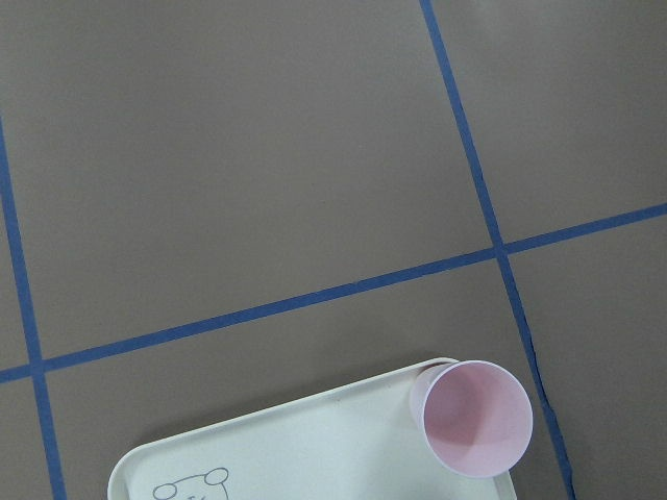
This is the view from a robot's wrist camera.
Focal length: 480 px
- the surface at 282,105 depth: 43 centimeters.
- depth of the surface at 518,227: 43 centimeters.
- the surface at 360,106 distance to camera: 44 centimeters.
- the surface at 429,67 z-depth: 45 centimeters.
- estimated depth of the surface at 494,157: 44 centimeters.
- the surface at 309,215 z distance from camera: 42 centimeters.
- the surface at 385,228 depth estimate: 43 centimeters.
